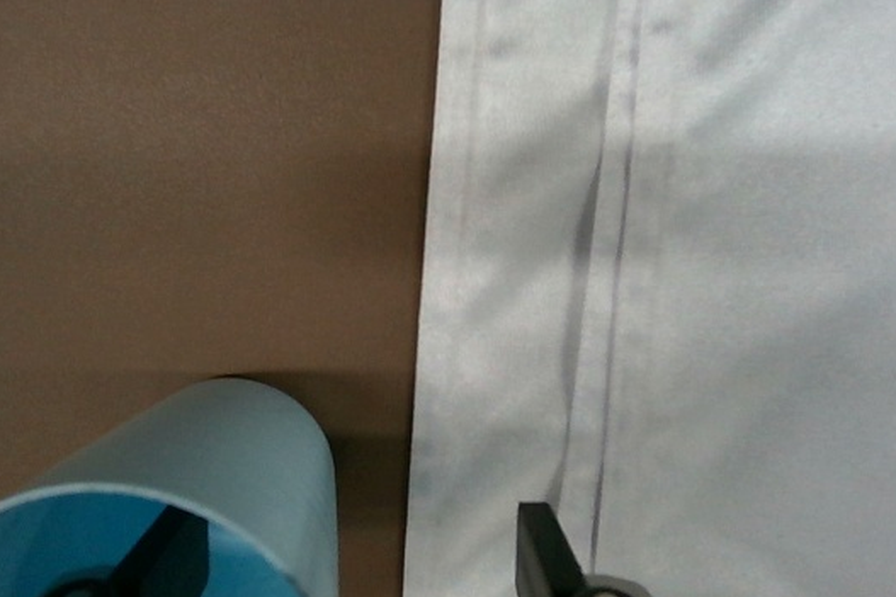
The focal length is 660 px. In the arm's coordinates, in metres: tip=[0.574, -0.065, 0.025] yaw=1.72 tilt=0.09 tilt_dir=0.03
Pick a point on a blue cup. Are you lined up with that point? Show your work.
Blue cup: pixel (220, 497)
Where the gripper would land: (361, 542)
Error right in the image ≈ -0.020 m
Error up in the image ≈ 0.036 m
Image right, in the arm's axes = (cos(yaw), sin(yaw)) = (cos(1.72), sin(1.72)) = (-0.149, 0.989)
Image up, in the arm's axes = (-sin(yaw), cos(yaw)) = (-0.989, -0.149)
Move = error right · image right + error up · image up = -0.020 · (-0.149, 0.989) + 0.036 · (-0.989, -0.149) = (-0.033, -0.025) m
Goal = tip + move = (0.574, -0.065) + (-0.033, -0.025) = (0.541, -0.090) m
Distance to move = √((-0.033)² + (-0.025)²) = 0.041 m
Lined up (within 0.02 m)? 0.041 ≥ 0.02, so no
